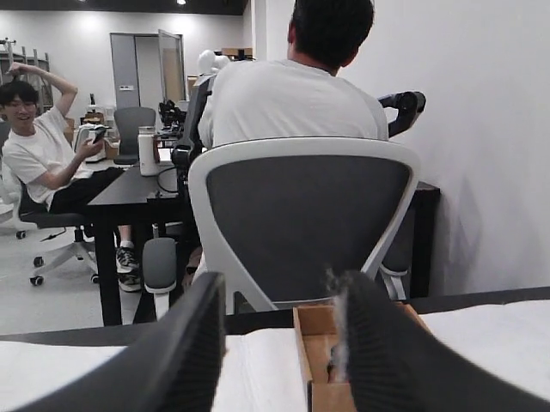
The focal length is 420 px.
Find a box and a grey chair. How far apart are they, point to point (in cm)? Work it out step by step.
Box: at (315, 320), depth ≈ 56.1 cm
Grey chair: at (305, 223), depth ≈ 78.7 cm
Gap across the image ≈ 10.9 cm
Depth gap = 78.7 - 56.1 = 22.6 cm
Distance = sqrt(gap across the image^2 + depth gap^2) = sqrt(10.9^2 + 22.6^2) = 25.1 cm
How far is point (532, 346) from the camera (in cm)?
53.6
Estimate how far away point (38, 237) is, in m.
3.314
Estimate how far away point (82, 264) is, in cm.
276.4
